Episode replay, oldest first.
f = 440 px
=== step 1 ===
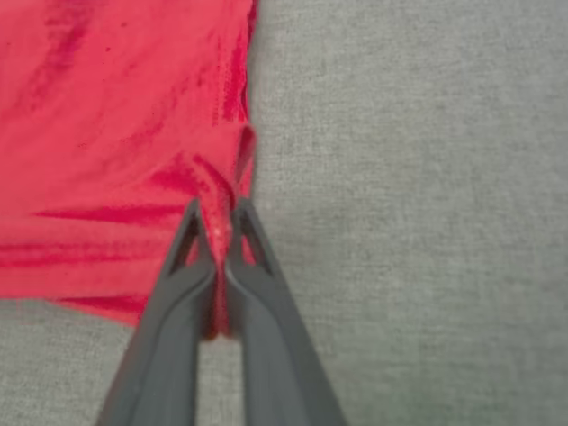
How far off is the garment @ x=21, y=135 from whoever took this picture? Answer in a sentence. The range from the camera to the garment @ x=21, y=135 is 20.0 cm.
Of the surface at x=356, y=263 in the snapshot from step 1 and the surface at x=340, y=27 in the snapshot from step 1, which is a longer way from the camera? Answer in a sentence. For the surface at x=356, y=263 in the snapshot from step 1 versus the surface at x=340, y=27 in the snapshot from step 1, the deeper object is the surface at x=340, y=27 in the snapshot from step 1.
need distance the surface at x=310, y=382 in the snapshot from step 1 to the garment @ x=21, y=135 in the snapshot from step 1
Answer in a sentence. In the real scene, the surface at x=310, y=382 in the snapshot from step 1 and the garment @ x=21, y=135 in the snapshot from step 1 are separated by 20.0 cm, point to point.
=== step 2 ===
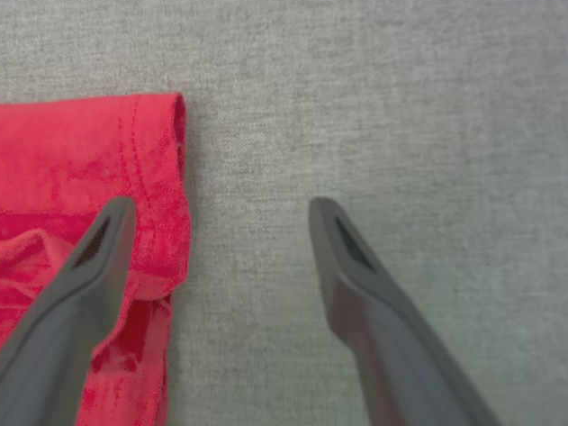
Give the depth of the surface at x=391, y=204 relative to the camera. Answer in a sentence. The surface at x=391, y=204 lies at roughly 14.2 cm from the camera.
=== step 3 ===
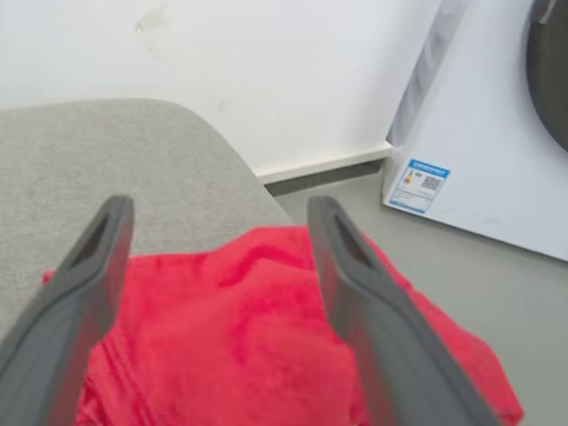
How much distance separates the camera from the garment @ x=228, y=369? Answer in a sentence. The camera sees the garment @ x=228, y=369 at a depth of 19.1 cm.
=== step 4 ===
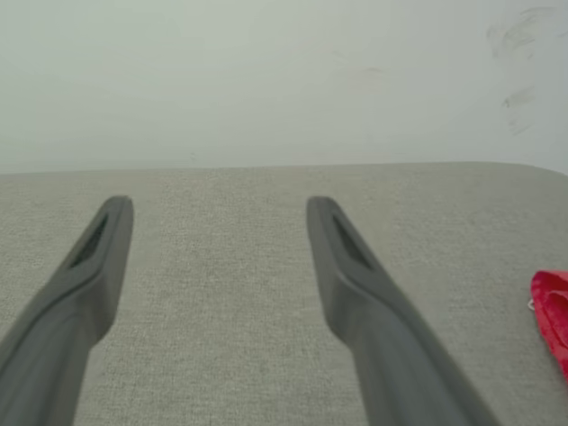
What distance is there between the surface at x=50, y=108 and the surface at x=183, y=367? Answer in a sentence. The real-world distance between the surface at x=50, y=108 and the surface at x=183, y=367 is approximately 54.5 cm.
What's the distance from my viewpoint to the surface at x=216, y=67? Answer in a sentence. The camera's distance to the surface at x=216, y=67 comes out to 62.8 cm.
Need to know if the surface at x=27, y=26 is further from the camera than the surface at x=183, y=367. Yes
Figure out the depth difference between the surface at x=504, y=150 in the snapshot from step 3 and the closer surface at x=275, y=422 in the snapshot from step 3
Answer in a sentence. Along the depth axis, the surface at x=504, y=150 in the snapshot from step 3 lies beyond the surface at x=275, y=422 in the snapshot from step 3 by 60.0 cm.
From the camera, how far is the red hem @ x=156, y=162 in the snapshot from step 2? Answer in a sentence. Measured from the camera, the red hem @ x=156, y=162 in the snapshot from step 2 is 12.9 cm away.
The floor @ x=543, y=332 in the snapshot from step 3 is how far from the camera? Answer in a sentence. The distance between the lens and the floor @ x=543, y=332 in the snapshot from step 3 is 77.8 cm.
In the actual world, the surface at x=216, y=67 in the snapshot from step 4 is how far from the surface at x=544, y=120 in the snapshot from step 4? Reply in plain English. Straight-line distance, the surface at x=216, y=67 in the snapshot from step 4 to the surface at x=544, y=120 in the snapshot from step 4: 48.3 cm.
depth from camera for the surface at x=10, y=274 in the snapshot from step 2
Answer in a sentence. The image puts the surface at x=10, y=274 in the snapshot from step 2 at a depth of 13.3 cm.
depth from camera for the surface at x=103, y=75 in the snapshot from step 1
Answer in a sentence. The image puts the surface at x=103, y=75 in the snapshot from step 1 at a depth of 21.3 cm.
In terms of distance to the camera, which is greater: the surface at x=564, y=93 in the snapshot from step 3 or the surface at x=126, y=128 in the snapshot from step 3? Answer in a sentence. Measured from the camera, the farther of the surface at x=564, y=93 in the snapshot from step 3 and the surface at x=126, y=128 in the snapshot from step 3 is the surface at x=564, y=93 in the snapshot from step 3.
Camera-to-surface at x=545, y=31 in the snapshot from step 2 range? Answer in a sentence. The distance from the camera to the surface at x=545, y=31 in the snapshot from step 2 is 14.5 cm.
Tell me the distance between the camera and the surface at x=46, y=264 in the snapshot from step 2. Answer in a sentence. The camera sees the surface at x=46, y=264 in the snapshot from step 2 at a depth of 13.1 cm.
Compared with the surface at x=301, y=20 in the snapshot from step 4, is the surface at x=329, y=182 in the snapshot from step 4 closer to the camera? Yes
